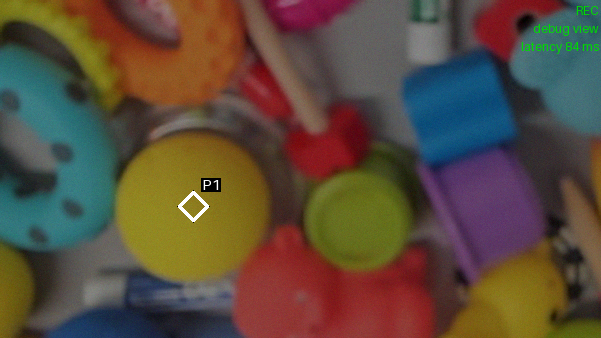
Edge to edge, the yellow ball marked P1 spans 0.061 metres.
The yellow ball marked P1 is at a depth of 0.365 metres.
